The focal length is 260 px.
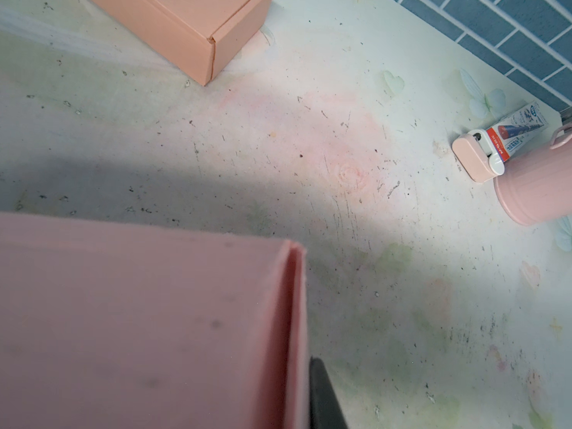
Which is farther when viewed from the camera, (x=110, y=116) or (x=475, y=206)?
(x=475, y=206)

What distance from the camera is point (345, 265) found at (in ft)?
0.794

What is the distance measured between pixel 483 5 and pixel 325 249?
1.532 ft

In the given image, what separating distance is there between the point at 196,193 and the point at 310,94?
0.533 ft

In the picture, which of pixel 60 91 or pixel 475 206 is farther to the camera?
pixel 475 206

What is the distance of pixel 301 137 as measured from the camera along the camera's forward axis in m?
0.268

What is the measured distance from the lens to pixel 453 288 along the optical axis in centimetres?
27.7

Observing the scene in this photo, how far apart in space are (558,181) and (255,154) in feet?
1.144

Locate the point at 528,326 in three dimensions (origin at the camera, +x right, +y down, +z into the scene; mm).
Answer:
(297, 128, 299)

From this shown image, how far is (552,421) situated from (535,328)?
3.65 inches

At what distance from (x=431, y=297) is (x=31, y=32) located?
40.8 cm

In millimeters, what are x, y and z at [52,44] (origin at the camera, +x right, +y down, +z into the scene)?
(-180, -123, 217)

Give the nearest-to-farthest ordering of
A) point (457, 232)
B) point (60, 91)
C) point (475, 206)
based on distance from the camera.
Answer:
1. point (60, 91)
2. point (457, 232)
3. point (475, 206)

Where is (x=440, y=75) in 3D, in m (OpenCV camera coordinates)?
(0.231, -0.195, 0.386)

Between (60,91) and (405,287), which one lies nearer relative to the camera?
(60,91)

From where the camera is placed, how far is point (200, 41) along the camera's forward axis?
0.216 m

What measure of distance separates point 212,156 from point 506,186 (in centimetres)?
37.6

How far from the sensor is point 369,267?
0.250 m

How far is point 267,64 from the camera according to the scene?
0.282 m

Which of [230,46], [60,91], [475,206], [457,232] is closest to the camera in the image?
[60,91]

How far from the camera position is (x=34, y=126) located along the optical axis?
196 mm

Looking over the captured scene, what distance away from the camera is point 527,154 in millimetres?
328

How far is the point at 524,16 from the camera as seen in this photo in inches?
15.92
